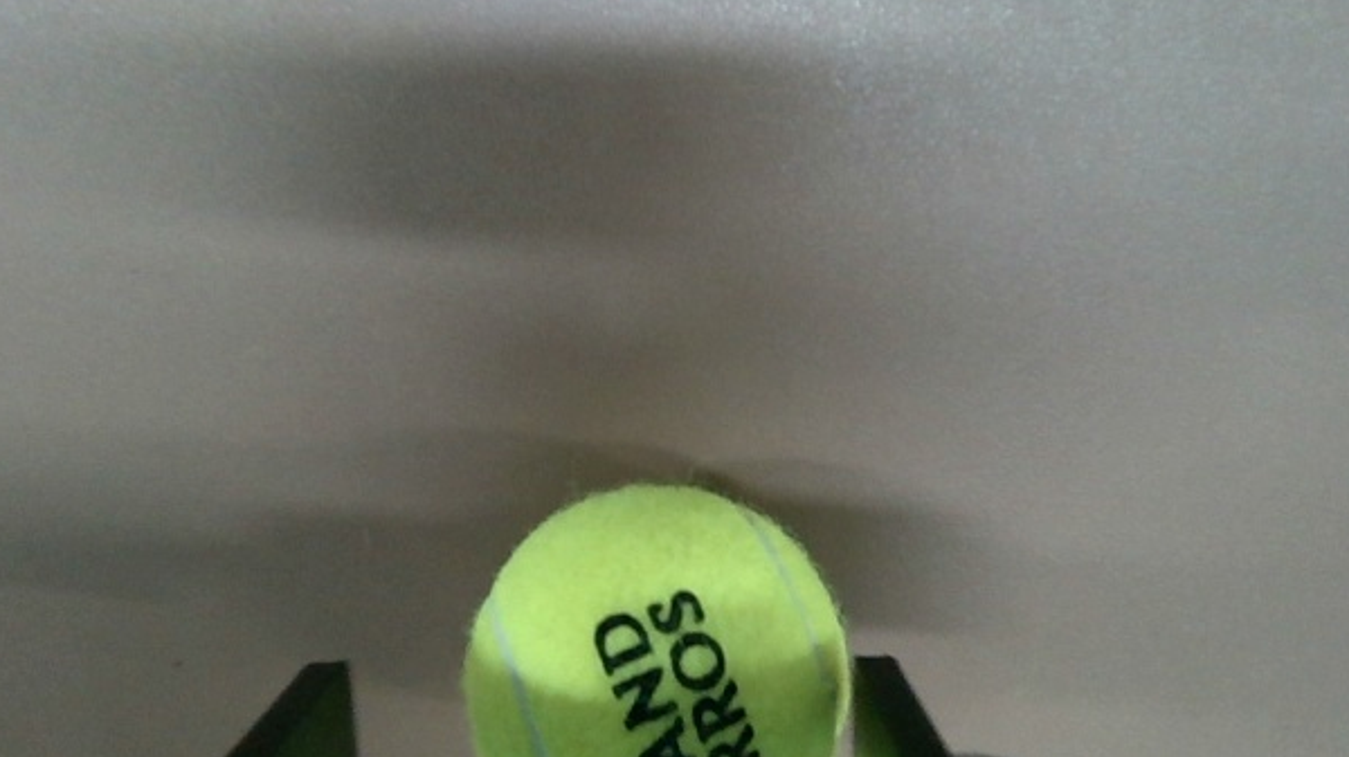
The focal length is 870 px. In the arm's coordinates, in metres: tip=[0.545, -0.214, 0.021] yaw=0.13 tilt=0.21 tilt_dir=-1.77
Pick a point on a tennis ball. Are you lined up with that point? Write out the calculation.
Tennis ball: at (659, 668)
Going straight down, the gripper lands at: (604, 690)
Gap right in the image ≈ 0.013 m
Gap up in the image ≈ 0.027 m
Image right, in the arm's axes = (cos(yaw), sin(yaw)) = (cos(0.13), sin(0.13)) = (0.992, 0.130)
Image up, in the arm's axes = (-sin(yaw), cos(yaw)) = (-0.130, 0.992)
Move = gap right × image right + gap up × image up = 0.013 × (0.992, 0.130) + 0.027 × (-0.130, 0.992) = (0.009, 0.028) m
New position = tip + move = (0.545, -0.214) + (0.009, 0.028) = (0.554, -0.186) m
Distance to move = √(0.009² + 0.028²) = 0.029 m
Lined up (within 0.02 m)? 0.029 ≥ 0.02, so no
